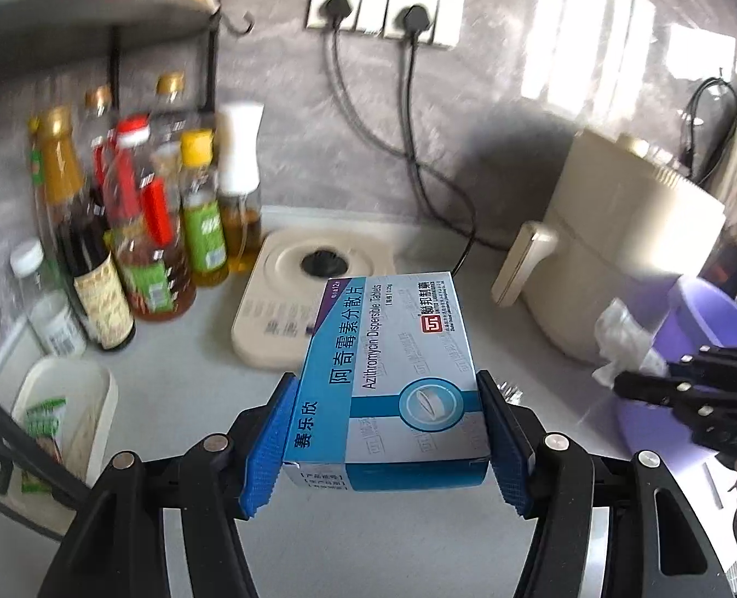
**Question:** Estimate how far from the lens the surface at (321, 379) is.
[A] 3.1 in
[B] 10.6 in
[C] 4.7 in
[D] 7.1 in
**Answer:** C

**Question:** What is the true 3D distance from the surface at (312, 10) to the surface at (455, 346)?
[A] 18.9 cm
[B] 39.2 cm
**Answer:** B

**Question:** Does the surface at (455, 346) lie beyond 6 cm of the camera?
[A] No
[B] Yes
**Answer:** B

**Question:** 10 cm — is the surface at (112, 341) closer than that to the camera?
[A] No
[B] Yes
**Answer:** A

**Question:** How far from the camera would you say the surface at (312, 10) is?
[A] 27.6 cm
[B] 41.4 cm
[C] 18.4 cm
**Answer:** A

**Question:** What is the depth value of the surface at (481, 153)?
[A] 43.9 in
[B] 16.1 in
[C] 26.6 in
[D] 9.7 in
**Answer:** B

